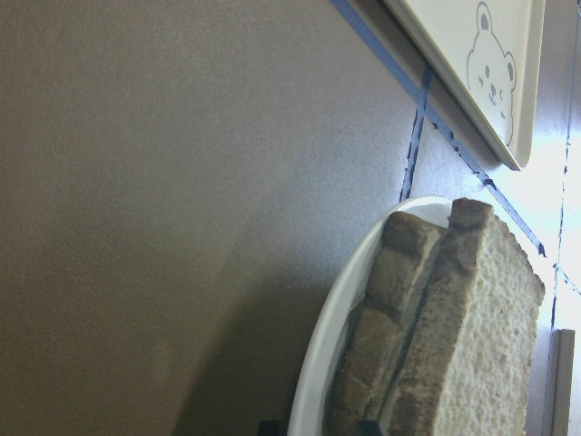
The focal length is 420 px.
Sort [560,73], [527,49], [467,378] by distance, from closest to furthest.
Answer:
[467,378]
[527,49]
[560,73]

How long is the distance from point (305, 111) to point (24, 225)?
4.54 inches

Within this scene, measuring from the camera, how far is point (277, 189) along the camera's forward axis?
0.168m

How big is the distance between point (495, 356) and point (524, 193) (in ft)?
0.959

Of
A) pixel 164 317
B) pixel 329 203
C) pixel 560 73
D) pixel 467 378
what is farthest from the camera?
pixel 560 73

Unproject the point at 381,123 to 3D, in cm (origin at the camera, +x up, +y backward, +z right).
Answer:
(5.1, -22.5, 4.8)

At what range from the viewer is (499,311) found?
0.593ft

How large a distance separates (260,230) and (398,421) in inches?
3.29

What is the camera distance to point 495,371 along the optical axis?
0.595ft

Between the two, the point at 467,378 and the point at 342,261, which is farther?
the point at 342,261

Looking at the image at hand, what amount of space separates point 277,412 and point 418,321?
0.219ft

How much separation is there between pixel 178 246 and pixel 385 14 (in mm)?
173

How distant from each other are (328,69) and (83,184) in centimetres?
12.1

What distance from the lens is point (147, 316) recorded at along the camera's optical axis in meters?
0.129

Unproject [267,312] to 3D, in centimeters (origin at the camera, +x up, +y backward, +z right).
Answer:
(-3.6, -16.5, -0.9)

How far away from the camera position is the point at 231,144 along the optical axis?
152mm

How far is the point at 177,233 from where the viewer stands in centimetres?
13.6

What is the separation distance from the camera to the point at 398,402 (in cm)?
14.9

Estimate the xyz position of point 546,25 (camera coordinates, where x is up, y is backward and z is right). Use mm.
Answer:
(224, -483, 295)

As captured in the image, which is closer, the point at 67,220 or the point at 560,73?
the point at 67,220

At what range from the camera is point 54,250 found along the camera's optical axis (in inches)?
4.32

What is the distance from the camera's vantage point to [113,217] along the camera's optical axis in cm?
12.1

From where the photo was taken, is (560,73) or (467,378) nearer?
(467,378)
